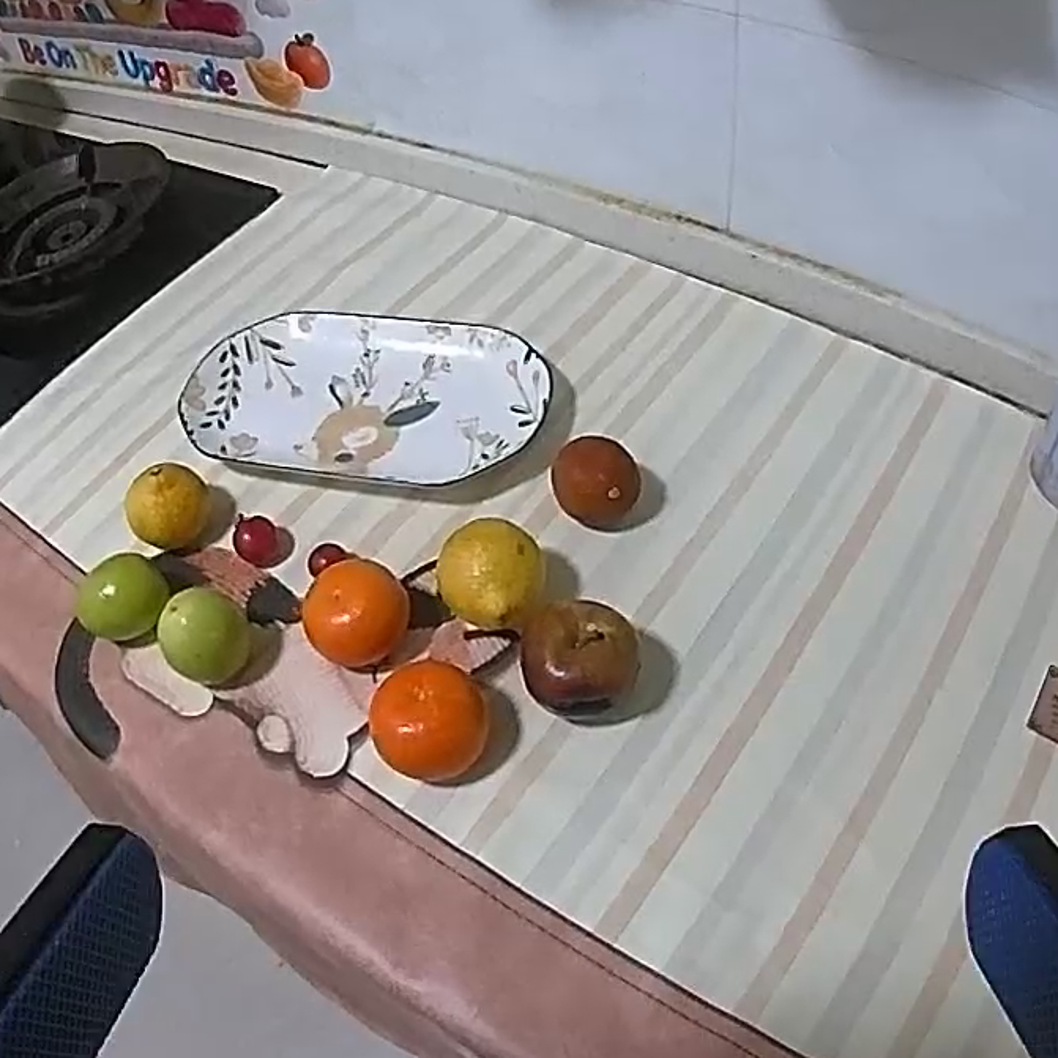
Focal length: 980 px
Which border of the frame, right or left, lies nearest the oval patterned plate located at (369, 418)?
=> Left
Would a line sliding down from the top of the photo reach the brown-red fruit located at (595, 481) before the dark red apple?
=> Yes
